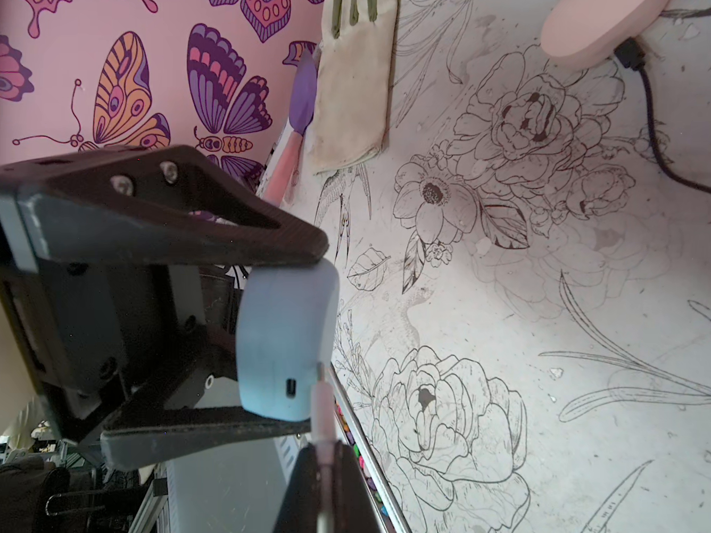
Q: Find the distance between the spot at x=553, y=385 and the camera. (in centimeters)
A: 21.9 centimeters
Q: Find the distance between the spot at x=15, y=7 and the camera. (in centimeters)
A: 40.1 centimeters
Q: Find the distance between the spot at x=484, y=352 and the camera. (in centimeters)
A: 25.2 centimeters
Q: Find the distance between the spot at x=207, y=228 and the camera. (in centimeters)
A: 10.0 centimeters
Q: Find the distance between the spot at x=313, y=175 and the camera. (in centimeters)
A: 45.5 centimeters
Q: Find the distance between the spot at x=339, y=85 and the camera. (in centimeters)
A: 42.4 centimeters
